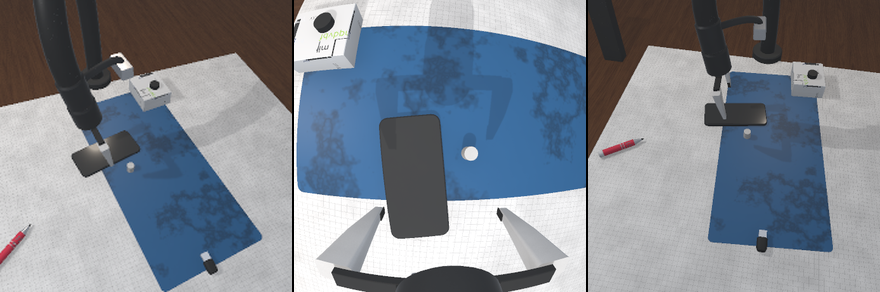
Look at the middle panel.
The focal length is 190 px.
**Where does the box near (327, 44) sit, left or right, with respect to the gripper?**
Left.

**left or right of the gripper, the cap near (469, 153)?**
Right.

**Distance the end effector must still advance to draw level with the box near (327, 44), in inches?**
Around 2.4 inches.

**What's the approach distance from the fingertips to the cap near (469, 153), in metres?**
Around 0.068 metres.

